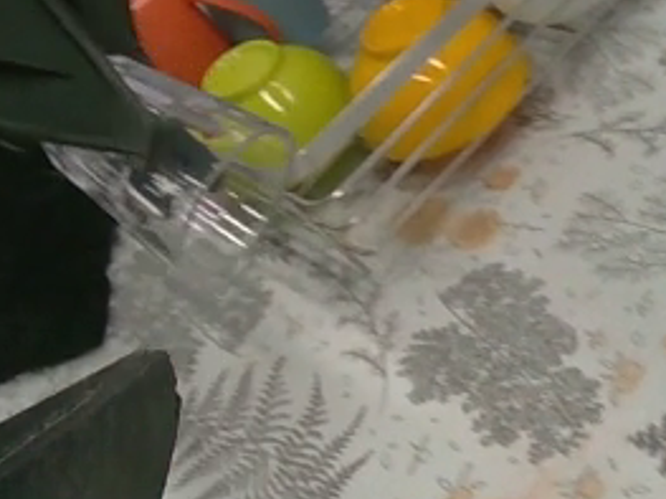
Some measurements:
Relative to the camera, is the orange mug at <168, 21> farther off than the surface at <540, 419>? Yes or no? Yes
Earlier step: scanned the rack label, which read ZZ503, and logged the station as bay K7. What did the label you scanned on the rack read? It read ZZ503.
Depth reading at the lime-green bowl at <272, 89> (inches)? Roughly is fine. About 24 in
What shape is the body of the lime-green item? It is rounded, like a bowl.
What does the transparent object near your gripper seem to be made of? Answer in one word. Plastic
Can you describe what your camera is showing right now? Brightly coloured dishes sit in and around a clear and white rack on a tablecloth with a grey plant print, with dark gripper parts at the left edge.
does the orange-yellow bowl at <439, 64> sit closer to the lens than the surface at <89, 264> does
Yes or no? Yes
